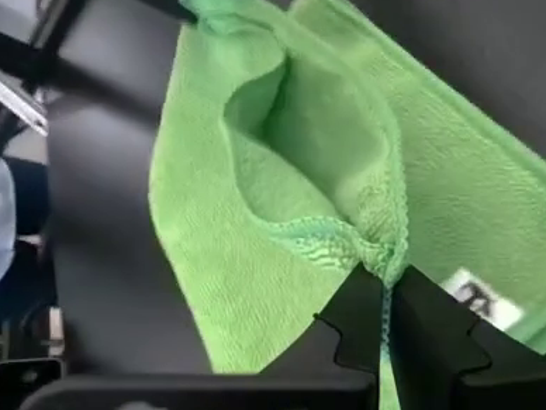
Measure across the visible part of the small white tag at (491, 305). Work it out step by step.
Real size ≈ 2.4 cm
Edges: (450, 276), (514, 322)
Size in the image = √((514 - 450)² + (322 - 276)²) = 79 px
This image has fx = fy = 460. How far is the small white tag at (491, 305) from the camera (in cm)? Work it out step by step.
Distance = focal length · real size / size in the image = 460 · 2.4 / 79 = 14.0 cm
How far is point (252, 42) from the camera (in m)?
0.190
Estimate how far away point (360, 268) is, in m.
0.098
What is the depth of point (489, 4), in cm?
17.8
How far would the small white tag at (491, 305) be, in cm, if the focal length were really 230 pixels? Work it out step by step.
Distance = focal length · real size / size in the image = 230 · 2.4 / 79 = 7.0 cm
